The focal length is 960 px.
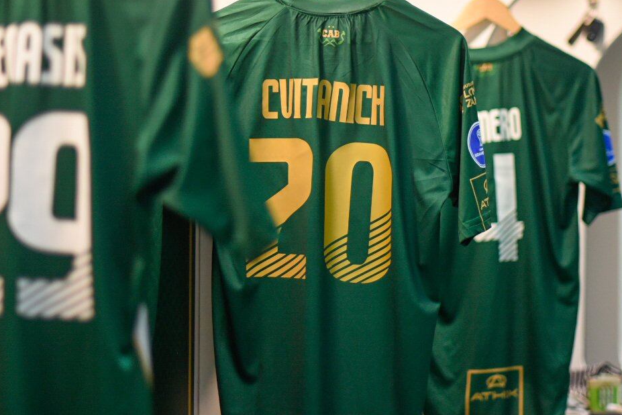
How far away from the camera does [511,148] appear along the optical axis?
2.75m

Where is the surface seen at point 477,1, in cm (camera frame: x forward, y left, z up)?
(269, -47, 58)

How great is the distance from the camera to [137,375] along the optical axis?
4.19 feet

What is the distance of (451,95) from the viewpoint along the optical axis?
1.96 m

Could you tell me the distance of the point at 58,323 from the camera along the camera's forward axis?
4.10 ft

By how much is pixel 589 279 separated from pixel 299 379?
2.36 meters

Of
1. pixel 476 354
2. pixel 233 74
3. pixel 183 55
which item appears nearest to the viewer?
pixel 183 55

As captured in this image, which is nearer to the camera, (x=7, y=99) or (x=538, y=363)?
(x=7, y=99)

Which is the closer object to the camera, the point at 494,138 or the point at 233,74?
the point at 233,74

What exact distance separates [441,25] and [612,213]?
2117mm

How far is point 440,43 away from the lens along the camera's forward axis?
6.49 feet

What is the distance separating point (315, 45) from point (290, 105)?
128 millimetres

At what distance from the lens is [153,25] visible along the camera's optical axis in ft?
3.97

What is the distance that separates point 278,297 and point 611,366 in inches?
88.5

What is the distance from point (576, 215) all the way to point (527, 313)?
354 millimetres

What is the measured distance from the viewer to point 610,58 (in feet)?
13.0

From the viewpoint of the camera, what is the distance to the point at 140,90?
1.22 meters

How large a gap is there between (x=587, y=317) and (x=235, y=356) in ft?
8.01

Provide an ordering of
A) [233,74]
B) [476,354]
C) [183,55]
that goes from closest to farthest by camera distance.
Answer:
1. [183,55]
2. [233,74]
3. [476,354]

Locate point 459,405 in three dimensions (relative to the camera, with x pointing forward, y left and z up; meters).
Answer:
(2.66, -0.41, -0.54)

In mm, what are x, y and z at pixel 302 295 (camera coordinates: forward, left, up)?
(1890, 17, -173)

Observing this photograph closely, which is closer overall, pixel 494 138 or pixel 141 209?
pixel 141 209

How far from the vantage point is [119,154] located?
1.25m
